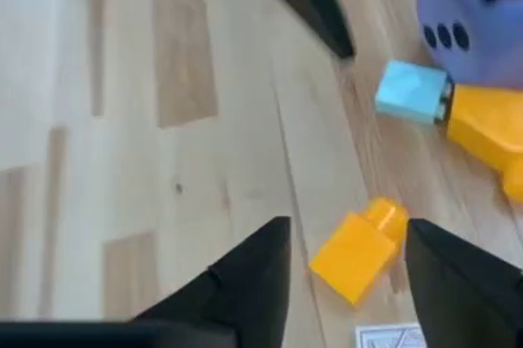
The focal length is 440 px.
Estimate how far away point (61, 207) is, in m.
0.305
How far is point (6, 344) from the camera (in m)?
0.035
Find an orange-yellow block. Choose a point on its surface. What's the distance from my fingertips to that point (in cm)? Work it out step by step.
Where the fingertips would meet: at (353, 235), depth: about 10.9 cm
Orange-yellow block: at (355, 257), depth: about 22.9 cm
Ahead = object depth - fingertip depth = 22.9 - 10.9 = 12.0 cm
Right of the fingertips: about 1.3 cm
Down from the fingertips: about 3.2 cm
Distance = sqrt(ahead^2 + right^2 + down^2) = sqrt(12.0^2 + 1.3^2 + 3.2^2) = 12.5 cm
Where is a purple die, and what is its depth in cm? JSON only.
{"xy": [503, 42], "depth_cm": 22.8}
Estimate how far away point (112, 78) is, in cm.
34.6
